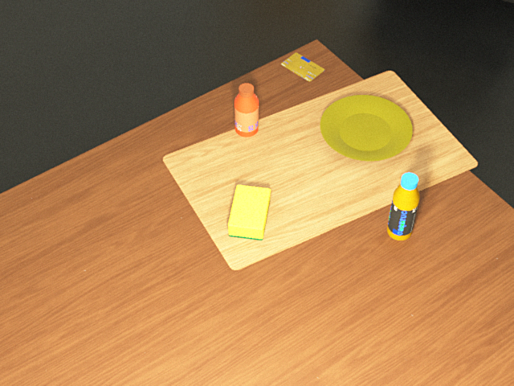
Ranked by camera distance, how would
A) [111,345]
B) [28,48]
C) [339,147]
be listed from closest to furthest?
[111,345]
[339,147]
[28,48]

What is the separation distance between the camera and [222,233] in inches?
67.83

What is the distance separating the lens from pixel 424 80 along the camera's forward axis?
126.32 inches

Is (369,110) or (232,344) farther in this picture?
(369,110)

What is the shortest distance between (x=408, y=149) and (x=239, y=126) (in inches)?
13.79

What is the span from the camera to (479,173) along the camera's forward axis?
115.21 inches

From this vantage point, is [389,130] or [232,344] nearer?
[232,344]

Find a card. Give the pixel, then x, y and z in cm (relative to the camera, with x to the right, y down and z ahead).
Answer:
(303,67), at (10.3, -28.1, 202.5)

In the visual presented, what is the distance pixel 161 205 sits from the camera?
1.768 m

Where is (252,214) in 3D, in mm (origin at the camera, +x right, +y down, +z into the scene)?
(-8, 40, 1706)

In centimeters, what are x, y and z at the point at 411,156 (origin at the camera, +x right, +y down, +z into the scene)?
(31.6, -7.5, 185.2)

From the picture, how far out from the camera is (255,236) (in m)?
1.704

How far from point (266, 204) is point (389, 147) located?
0.309 metres

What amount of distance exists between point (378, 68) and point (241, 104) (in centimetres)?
152.2

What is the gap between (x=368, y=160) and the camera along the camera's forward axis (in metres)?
1.820

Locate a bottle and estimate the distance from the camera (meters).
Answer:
(404, 207), 1.641 meters

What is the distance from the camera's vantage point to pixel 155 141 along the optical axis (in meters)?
1.877

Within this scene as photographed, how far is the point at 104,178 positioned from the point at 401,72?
66.47 inches

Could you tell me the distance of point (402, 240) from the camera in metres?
1.714
